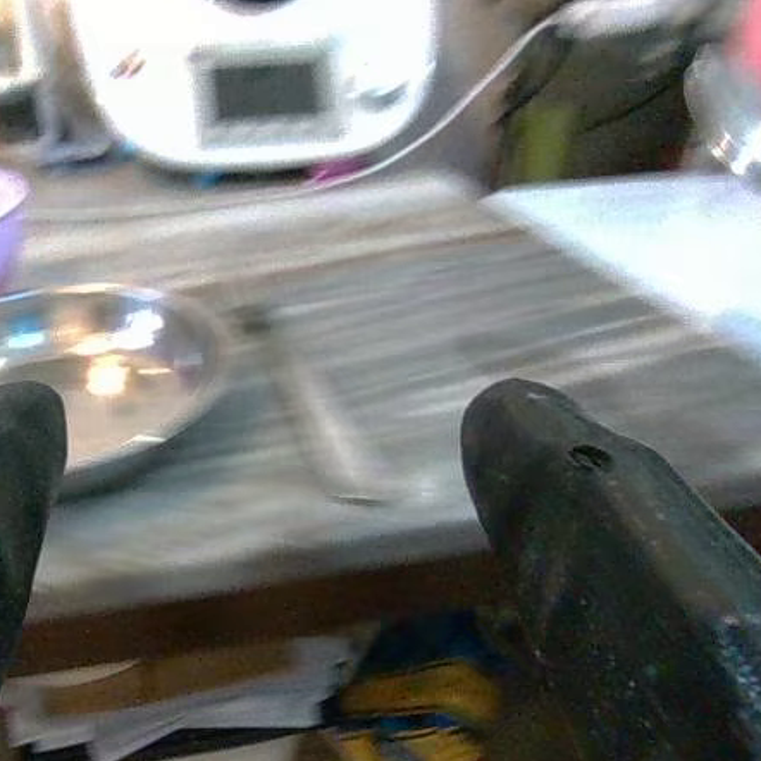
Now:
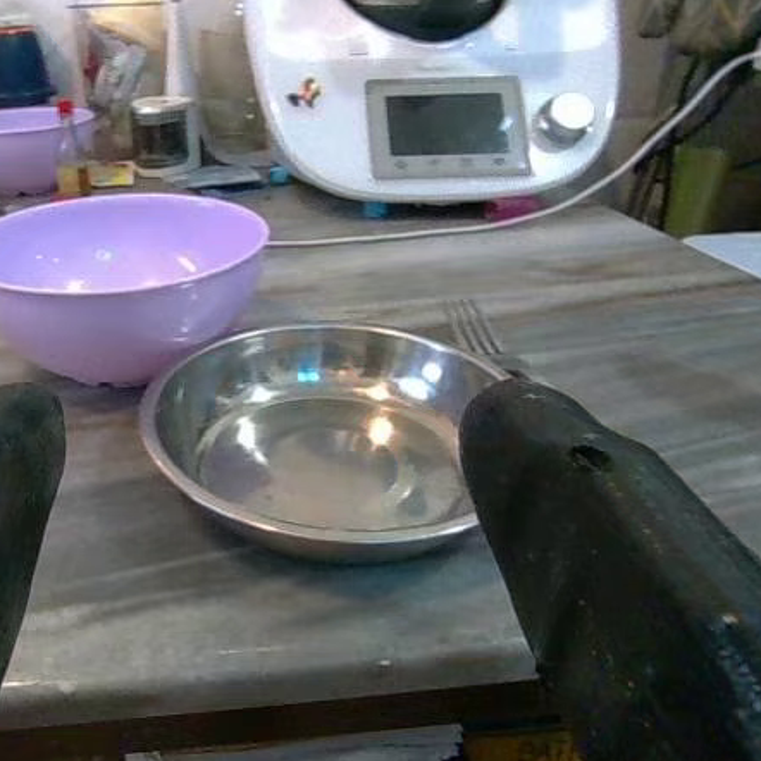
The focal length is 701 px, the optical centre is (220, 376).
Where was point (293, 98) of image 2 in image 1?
[117, 71]
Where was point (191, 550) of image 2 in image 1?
out of view
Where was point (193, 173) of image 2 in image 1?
[47, 148]
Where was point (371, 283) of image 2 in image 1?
[170, 248]
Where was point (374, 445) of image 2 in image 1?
[91, 394]
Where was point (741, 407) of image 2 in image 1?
[454, 346]
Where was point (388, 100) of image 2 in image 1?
[211, 70]
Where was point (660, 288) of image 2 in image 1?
[440, 241]
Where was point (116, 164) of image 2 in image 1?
out of view
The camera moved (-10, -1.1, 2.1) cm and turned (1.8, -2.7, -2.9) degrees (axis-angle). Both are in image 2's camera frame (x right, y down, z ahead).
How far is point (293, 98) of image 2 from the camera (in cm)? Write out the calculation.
In image 1: (117, 71)
Lens distortion: small
With the camera's turn undone = (117, 71) rotated by (-1.8, 2.7, 2.9) degrees = (166, 94)
Parallax in x = 166 - 293 = -127 px
Pixels from centre = 166 - 220 = -54 px
Depth = (focal length * move right - pixels from centre * move ahead) / parallax = (701 * (-10) - (-54) * 2.1) / (-127) = (-7010 - (-113.4)) / (-127) = -6896.6 / (-127) = 54.3 cm
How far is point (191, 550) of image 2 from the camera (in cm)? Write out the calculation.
In image 1: out of view, so can't triangulate
Depth ~ 23.5 cm
